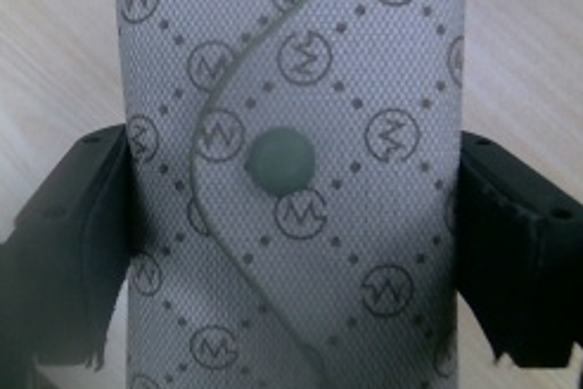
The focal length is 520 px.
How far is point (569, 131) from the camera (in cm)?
16.8
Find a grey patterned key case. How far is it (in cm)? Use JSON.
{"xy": [297, 167], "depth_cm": 7.6}
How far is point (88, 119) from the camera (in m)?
0.184
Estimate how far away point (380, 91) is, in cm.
7.5
